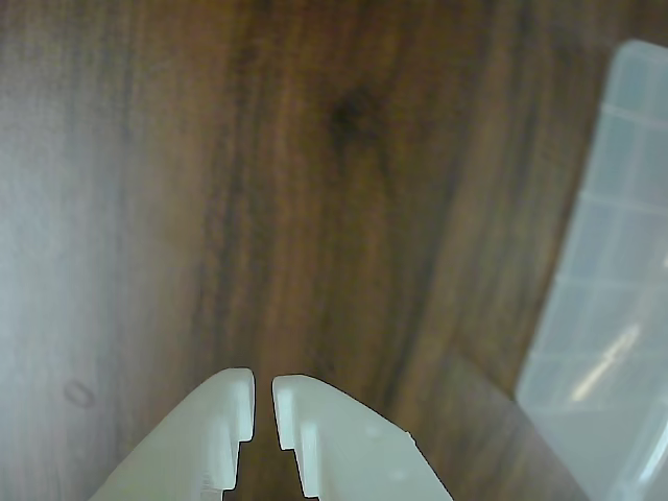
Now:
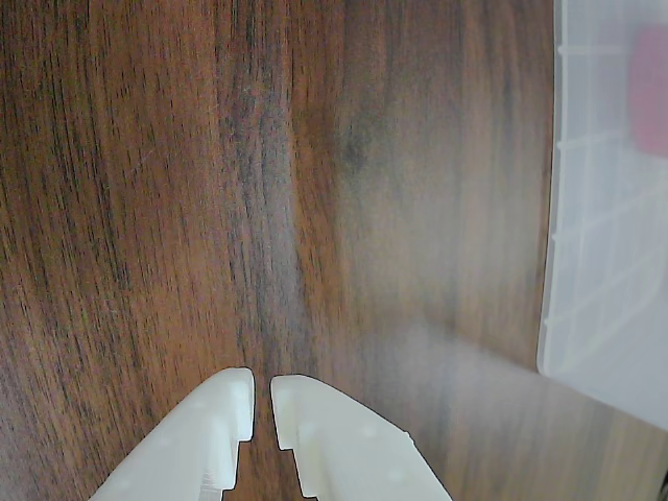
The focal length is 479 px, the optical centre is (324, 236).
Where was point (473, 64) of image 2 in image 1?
[497, 85]
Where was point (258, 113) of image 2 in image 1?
[264, 62]
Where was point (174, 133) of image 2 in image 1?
[195, 57]
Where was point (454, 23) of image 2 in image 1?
[482, 42]
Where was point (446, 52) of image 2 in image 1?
[466, 65]
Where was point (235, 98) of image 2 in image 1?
[247, 46]
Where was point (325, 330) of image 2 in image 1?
[282, 262]
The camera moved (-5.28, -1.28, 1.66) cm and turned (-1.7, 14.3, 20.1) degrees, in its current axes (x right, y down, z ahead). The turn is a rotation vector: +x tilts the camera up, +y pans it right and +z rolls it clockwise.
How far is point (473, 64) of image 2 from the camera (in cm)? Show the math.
In image 1: (497, 85)
Lens distortion: too large to triangulate
Depth by eye: about 15.3 cm
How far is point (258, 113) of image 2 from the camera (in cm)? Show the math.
In image 1: (264, 62)
Lens distortion: too large to triangulate
Depth by eye: about 10.8 cm
